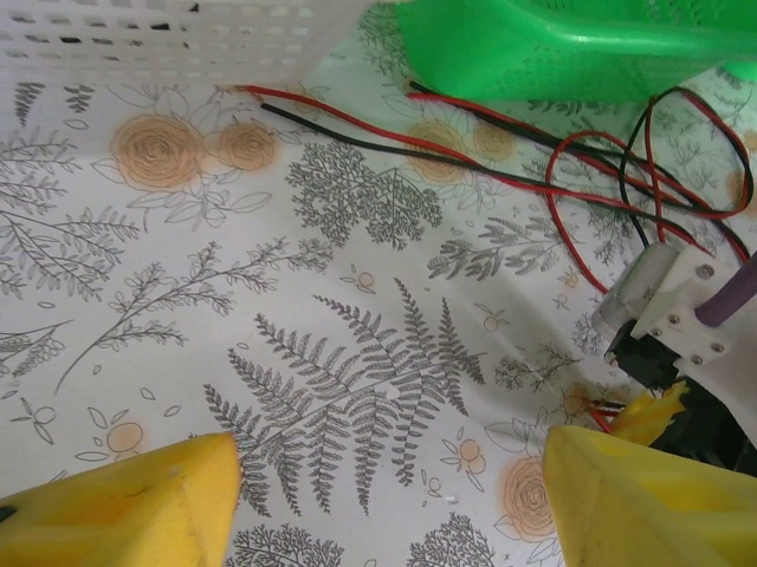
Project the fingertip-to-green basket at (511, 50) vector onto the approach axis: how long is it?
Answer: 17.4 cm.
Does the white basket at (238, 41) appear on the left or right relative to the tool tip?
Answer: Left.
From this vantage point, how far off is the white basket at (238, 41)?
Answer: 18.0 cm.
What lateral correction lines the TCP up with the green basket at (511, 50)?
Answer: 5.8 cm right.
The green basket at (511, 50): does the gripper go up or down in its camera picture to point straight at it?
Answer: Up.
